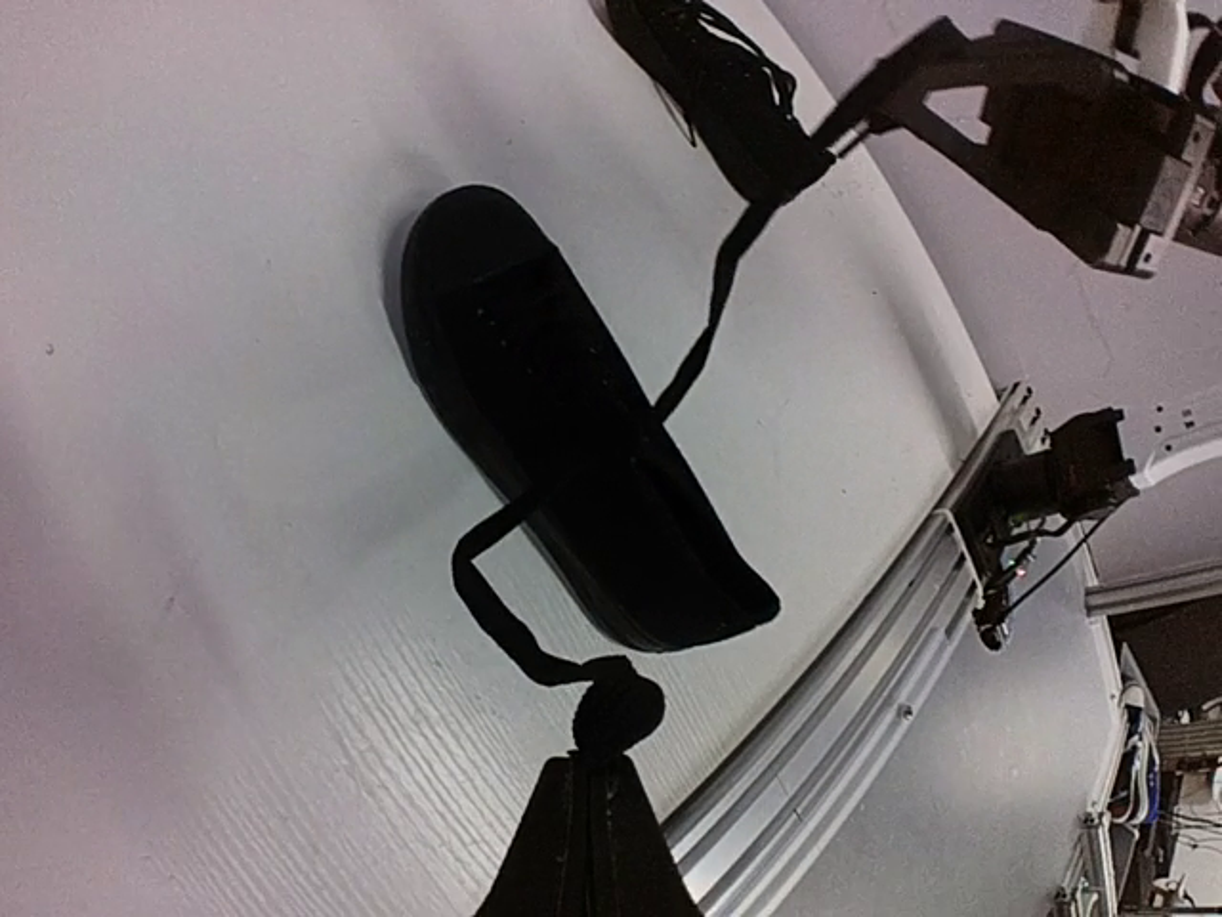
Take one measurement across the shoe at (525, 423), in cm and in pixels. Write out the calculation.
Real span ≈ 22.6 cm
Edges: (408, 237), (668, 650)
Span in the image = sqrt((668 - 408)^2 + (650 - 237)^2) = 488 px
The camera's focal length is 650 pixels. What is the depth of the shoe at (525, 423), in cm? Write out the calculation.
Distance from the camera = focal length * real span / span in the image = 650 * 22.6 / 488 = 30.1 cm
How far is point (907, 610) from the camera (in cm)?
43.1
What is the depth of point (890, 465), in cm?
48.3
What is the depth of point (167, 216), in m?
0.244
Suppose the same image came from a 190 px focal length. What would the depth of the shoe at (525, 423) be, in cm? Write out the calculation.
Distance from the camera = focal length * real span / span in the image = 190 * 22.6 / 488 = 8.8 cm
